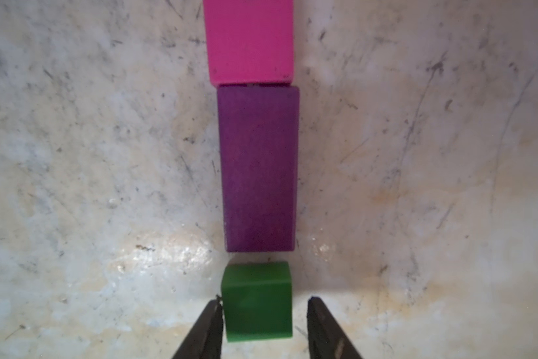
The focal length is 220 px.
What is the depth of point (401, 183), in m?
0.102
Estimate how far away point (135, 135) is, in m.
0.094
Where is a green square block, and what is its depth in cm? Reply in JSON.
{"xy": [257, 294], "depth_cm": 9.3}
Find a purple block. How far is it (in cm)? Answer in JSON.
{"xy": [259, 112], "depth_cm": 7.9}
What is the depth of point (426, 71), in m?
0.091
